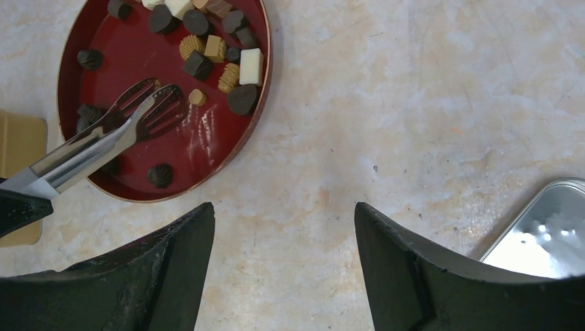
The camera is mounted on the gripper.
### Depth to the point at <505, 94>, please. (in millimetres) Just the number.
246

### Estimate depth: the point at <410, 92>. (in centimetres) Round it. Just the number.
27

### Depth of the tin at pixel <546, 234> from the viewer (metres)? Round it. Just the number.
0.23

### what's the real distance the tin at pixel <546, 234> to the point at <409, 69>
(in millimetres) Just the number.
173

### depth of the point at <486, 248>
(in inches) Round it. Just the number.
9

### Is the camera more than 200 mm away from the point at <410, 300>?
no

